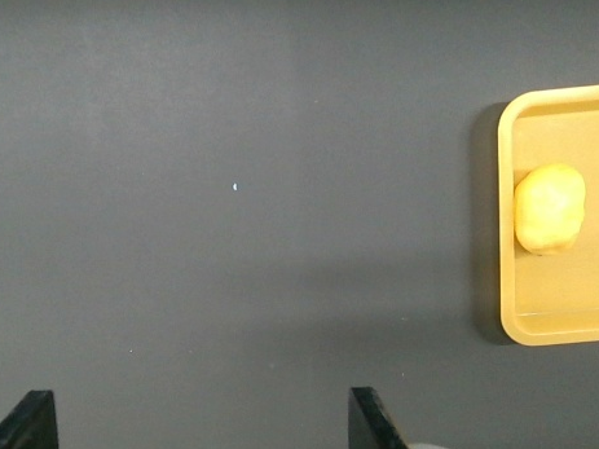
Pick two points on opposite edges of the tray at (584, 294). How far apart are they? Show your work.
Actual size ≈ 26.5 cm
Edges: (571, 88), (571, 342)
Apparent size = 342 − 88 = 254 px
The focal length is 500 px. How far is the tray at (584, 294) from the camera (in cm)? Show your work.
Depth = focal length × actual size ÷ apparent size = 500 × 26.5 ÷ 254 = 52.2 cm
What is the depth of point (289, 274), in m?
0.555
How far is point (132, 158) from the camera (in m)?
0.540
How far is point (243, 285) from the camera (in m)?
0.558
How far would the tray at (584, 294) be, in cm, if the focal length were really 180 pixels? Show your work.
Depth = focal length × actual size ÷ apparent size = 180 × 26.5 ÷ 254 = 18.8 cm
